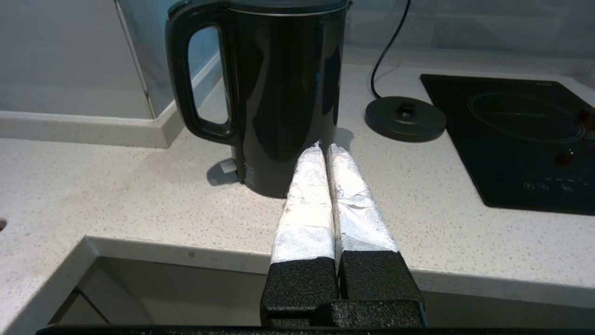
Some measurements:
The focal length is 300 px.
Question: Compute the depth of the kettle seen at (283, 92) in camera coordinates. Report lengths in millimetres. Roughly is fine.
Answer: Approx. 281 millimetres

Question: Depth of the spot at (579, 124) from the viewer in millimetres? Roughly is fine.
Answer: Approx. 523 millimetres

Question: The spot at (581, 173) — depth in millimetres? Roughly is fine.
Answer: Approx. 416 millimetres

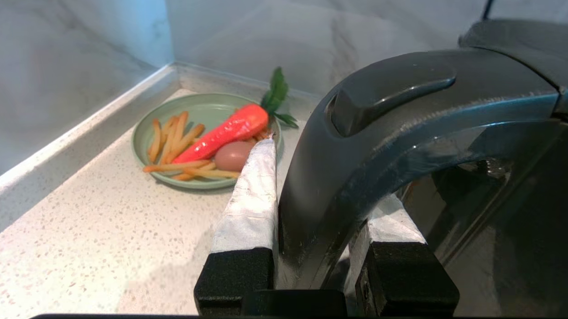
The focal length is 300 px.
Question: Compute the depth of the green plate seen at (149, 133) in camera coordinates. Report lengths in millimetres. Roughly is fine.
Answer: Approx. 425 millimetres

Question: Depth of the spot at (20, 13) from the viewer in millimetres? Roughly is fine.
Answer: Approx. 289 millimetres

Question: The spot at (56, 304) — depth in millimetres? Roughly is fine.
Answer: Approx. 258 millimetres

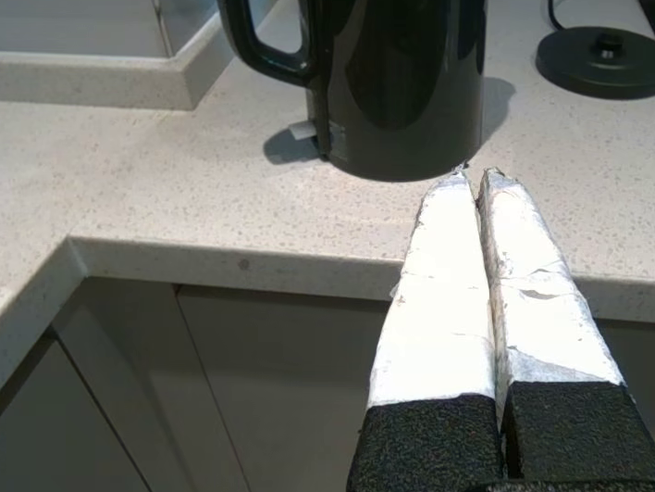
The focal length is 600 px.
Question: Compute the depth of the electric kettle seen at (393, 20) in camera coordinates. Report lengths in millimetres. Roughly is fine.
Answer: Approx. 360 millimetres

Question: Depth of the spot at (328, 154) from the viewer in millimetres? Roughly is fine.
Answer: Approx. 468 millimetres

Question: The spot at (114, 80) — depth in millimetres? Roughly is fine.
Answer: Approx. 573 millimetres

